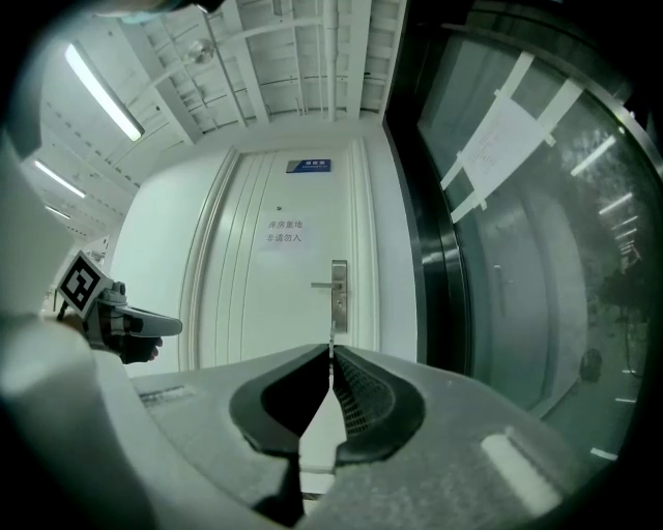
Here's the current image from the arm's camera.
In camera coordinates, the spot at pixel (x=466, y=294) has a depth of 19.2 inches.
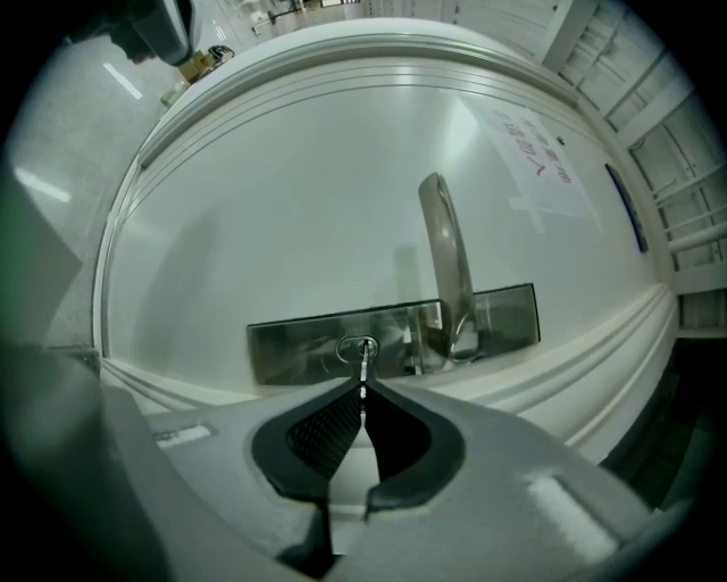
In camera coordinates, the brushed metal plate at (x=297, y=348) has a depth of 6.2 inches.
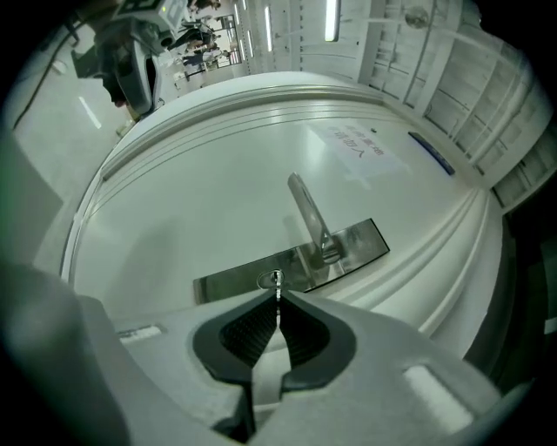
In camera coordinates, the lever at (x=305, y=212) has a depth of 6.5 inches.
